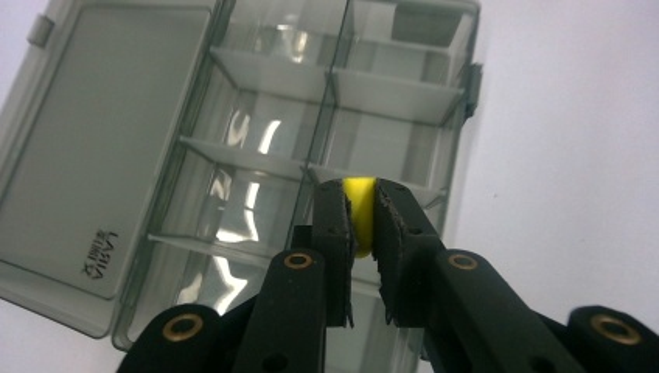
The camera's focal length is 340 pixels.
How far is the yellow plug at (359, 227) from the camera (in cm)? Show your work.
Physical size ≈ 2.2 cm
Edge pixels: (359, 177), (359, 257)
Size in the image = 257 - 177 = 80 px
Depth = focal length × physical size / size in the image = 340 × 2.2 / 80 = 9.4 cm
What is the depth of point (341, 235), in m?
0.072
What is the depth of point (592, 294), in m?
0.175
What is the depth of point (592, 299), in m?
0.175
